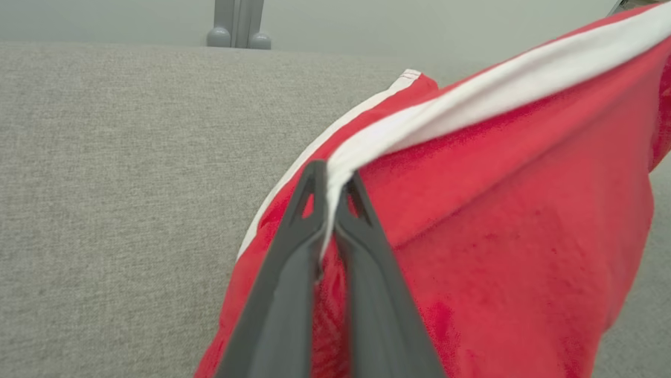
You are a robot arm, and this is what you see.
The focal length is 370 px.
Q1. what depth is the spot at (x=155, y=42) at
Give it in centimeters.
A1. 55.7 cm

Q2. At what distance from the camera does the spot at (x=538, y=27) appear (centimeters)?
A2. 84.1 cm

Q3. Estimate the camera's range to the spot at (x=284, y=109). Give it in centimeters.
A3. 26.6 cm

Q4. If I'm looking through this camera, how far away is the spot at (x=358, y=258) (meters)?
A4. 0.075 m

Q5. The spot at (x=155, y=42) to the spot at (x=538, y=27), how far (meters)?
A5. 0.842 m

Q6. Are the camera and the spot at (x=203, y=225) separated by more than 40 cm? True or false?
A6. false

